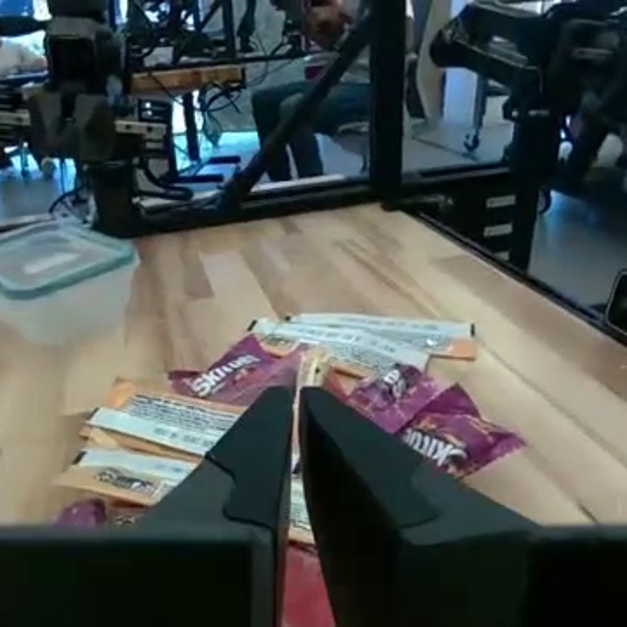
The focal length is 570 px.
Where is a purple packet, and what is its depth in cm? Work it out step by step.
Pixel: (392, 394)
Endpoints: (378, 376), (416, 416)
Size in the image = √((416 − 378)² + (416 − 376)²) = 55 px
Real size ≈ 3.5 cm
Distance from the camera = focal length × real size ÷ size in the image = 570 × 3.5 ÷ 55 = 36.3 cm
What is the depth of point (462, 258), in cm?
61.5
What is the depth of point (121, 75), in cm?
55.9
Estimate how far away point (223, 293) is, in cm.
57.6
